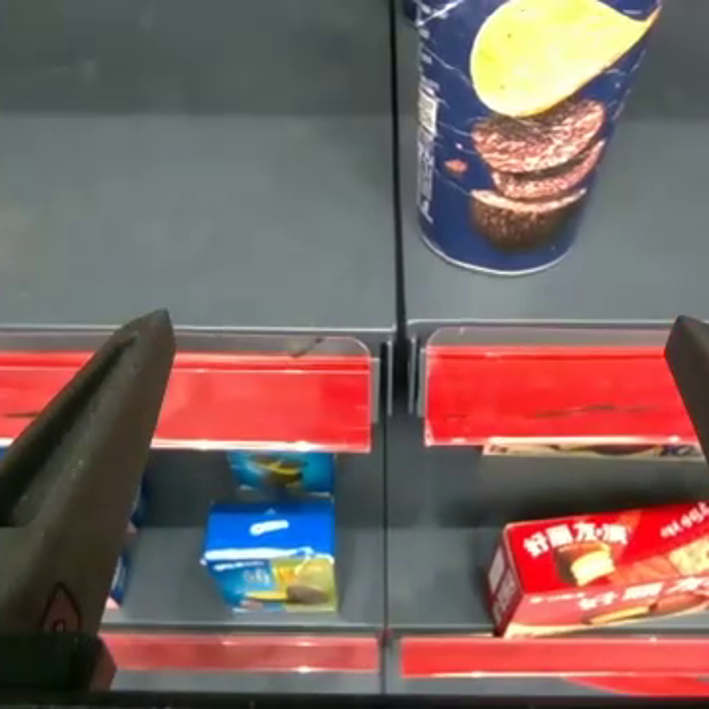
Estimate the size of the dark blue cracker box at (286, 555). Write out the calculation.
Real size ≈ 9.6 cm
Opposite edges: (203, 555), (333, 555)
Size in pixels = 333 − 203 = 130 px
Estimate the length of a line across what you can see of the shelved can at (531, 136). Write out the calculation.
Real size ≈ 6.8 cm
Opposite edges: (418, 136), (609, 136)
Size in pixels = 609 − 418 = 191 px
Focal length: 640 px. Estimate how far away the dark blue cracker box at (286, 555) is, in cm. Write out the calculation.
Distance = focal length × real size / size in pixels = 640 × 9.6 / 130 = 47.3 cm
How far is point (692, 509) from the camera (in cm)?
52.2
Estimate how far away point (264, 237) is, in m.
0.274
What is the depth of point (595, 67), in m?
0.200
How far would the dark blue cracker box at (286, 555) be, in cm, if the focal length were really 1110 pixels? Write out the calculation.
Distance = focal length × real size / size in pixels = 1110 × 9.6 / 130 = 82.0 cm
